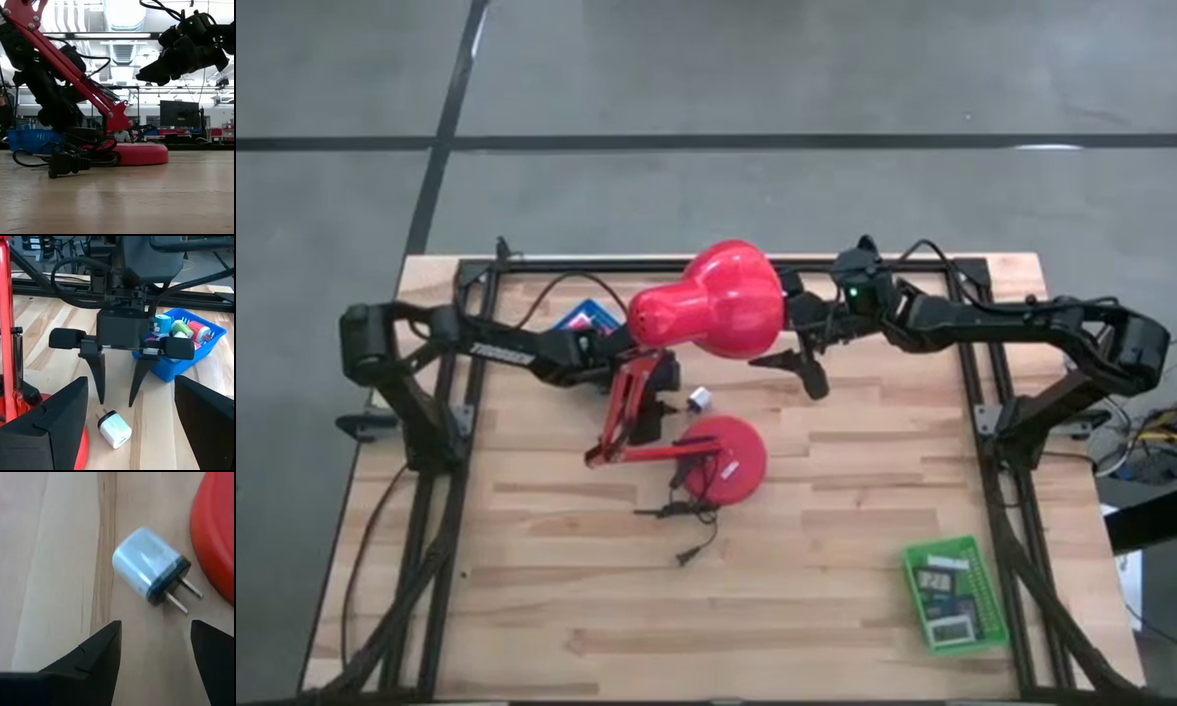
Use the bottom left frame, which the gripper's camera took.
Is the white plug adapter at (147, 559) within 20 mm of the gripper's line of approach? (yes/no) no
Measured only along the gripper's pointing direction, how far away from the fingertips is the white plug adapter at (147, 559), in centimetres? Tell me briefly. The axial distance from the jaws to the white plug adapter at (147, 559) is 0.9 cm.
